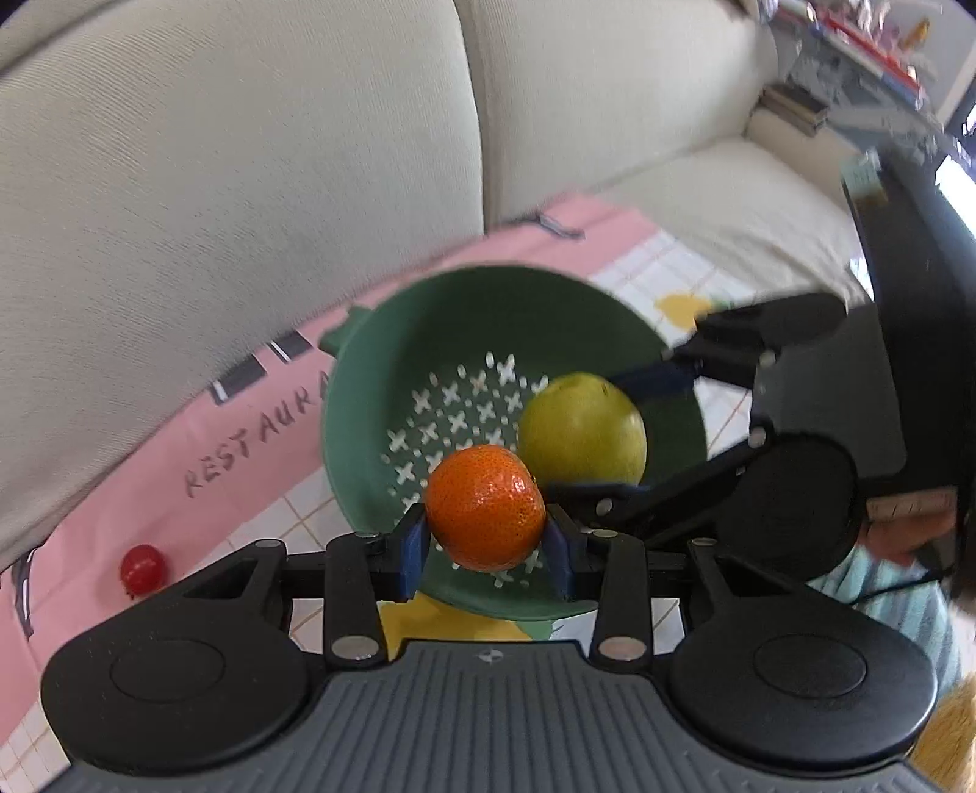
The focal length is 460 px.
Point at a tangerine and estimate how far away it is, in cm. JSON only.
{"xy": [482, 499], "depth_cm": 12.4}
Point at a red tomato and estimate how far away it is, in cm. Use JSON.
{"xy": [144, 571], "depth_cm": 20.0}
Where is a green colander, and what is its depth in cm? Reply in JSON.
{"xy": [435, 373], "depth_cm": 29.7}
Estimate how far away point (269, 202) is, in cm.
26.3
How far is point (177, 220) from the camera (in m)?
0.222
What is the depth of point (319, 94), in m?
0.245
